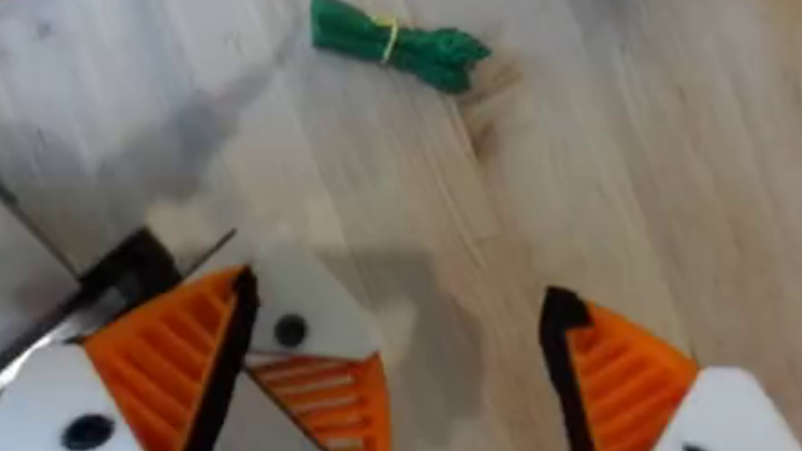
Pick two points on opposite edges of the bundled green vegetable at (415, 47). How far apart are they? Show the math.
Real size ≈ 9.5 cm
Edge pixels: (311, 11), (472, 68)
Size in pixels = √((472 − 311)² + (68 − 11)²) = 171 px
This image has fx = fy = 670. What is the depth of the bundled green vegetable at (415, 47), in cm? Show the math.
Depth = focal length × real size ÷ size in pixels = 670 × 9.5 ÷ 171 = 37.2 cm
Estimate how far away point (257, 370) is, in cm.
22.3
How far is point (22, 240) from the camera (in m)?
0.152
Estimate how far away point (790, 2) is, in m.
0.443
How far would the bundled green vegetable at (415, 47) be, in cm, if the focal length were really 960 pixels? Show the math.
Depth = focal length × real size ÷ size in pixels = 960 × 9.5 ÷ 171 = 53.3 cm
